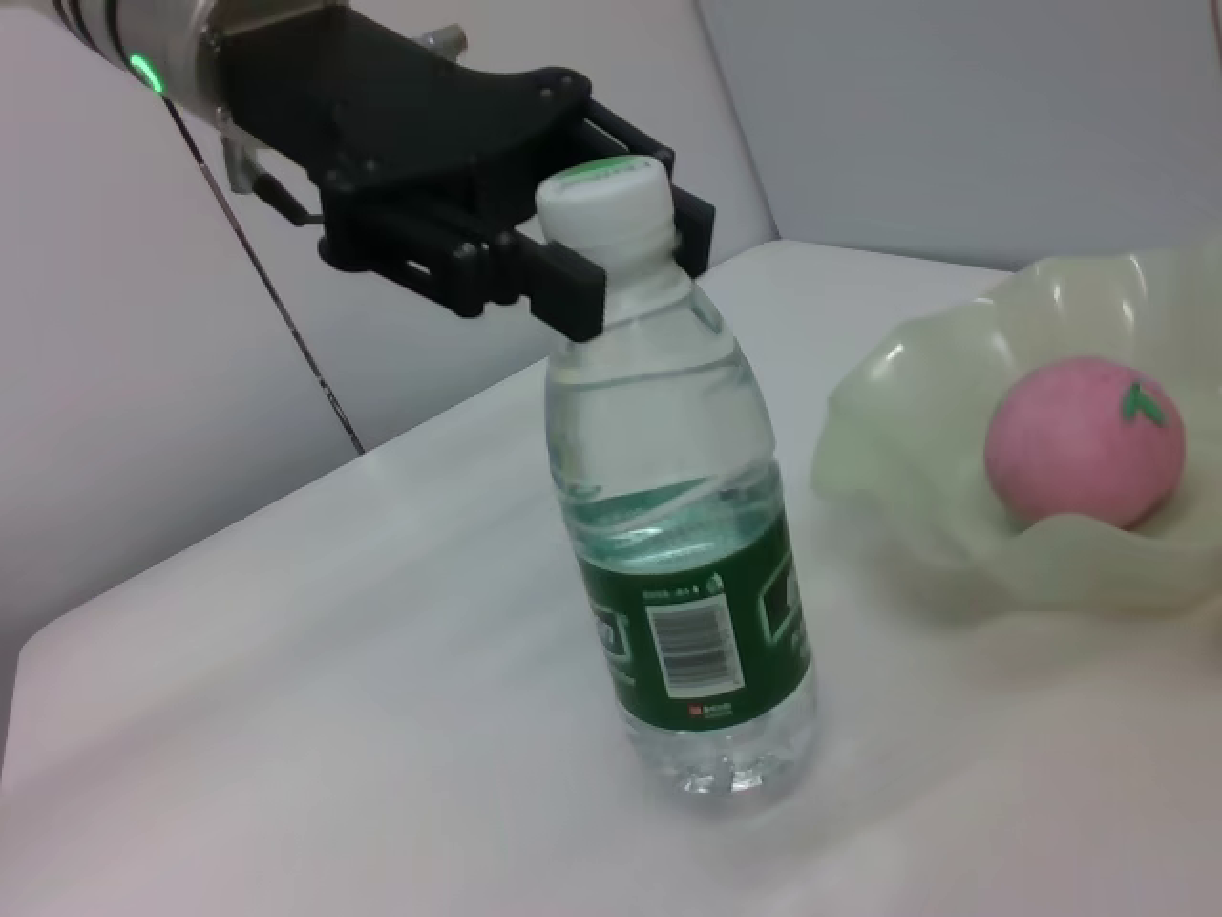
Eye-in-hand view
What's the bottle's width? Tell me briefly. -> Just about 60mm.
Distance from the plate at (919, 478) to the peach at (1081, 438)? Tell me briefly. -> Best guess: 79mm.
Next: the cap or the peach, which is closer to the camera? Tell me briefly. -> Closer: the cap
